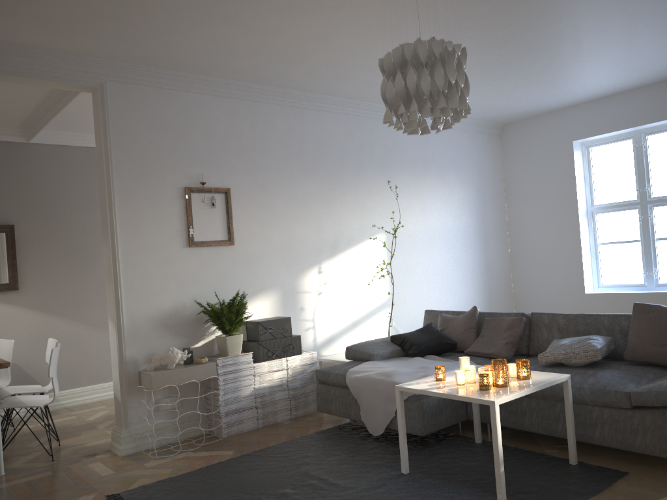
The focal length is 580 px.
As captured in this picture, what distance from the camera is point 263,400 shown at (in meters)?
4.53

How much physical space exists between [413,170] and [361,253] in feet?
3.93

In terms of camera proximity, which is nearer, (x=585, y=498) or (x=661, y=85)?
(x=585, y=498)

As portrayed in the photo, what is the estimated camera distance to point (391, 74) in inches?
89.7

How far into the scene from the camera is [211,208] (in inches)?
182

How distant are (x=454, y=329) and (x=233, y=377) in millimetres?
1841

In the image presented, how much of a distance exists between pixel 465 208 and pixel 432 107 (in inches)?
181

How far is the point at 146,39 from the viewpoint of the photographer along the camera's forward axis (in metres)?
3.78

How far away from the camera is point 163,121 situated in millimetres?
4405

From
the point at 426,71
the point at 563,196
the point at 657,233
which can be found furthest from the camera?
the point at 563,196

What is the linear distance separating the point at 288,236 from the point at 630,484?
317 centimetres

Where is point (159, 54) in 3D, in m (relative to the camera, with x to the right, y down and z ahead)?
(-1.22, -1.44, 4.05)

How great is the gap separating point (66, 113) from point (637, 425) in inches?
201

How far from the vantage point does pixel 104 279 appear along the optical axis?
614cm

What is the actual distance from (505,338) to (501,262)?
2831mm

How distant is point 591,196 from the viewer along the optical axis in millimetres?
6581

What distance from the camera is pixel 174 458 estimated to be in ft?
12.8

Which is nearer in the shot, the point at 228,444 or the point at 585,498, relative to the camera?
the point at 585,498

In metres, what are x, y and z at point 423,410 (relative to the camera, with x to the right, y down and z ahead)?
(0.57, 0.97, 3.68)

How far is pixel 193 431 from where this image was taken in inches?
172

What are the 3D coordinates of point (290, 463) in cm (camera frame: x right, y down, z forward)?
(-27, 128, 360)

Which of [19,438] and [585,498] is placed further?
[19,438]

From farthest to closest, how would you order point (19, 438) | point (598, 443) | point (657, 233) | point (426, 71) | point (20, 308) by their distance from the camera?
1. point (657, 233)
2. point (20, 308)
3. point (19, 438)
4. point (598, 443)
5. point (426, 71)
